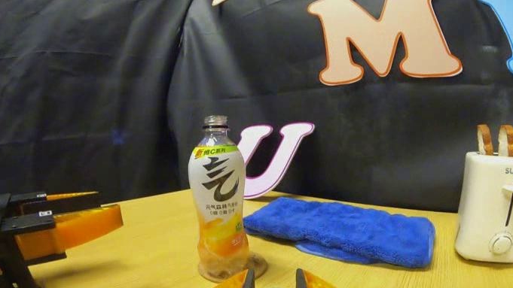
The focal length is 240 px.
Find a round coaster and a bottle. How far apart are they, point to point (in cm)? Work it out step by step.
Round coaster: at (255, 262), depth: about 33.0 cm
Bottle: at (215, 168), depth: about 23.7 cm
Gap in the image plane: about 16.1 cm
Depth gap = 33.0 - 23.7 = 9.3 cm
Distance = sqrt(gap in the image plane^2 + depth gap^2) = sqrt(16.1^2 + 9.3^2) = 18.6 cm
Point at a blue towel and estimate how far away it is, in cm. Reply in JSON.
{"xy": [342, 231], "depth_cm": 36.9}
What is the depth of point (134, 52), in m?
0.873
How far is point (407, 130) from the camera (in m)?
0.561
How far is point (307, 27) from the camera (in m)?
0.656
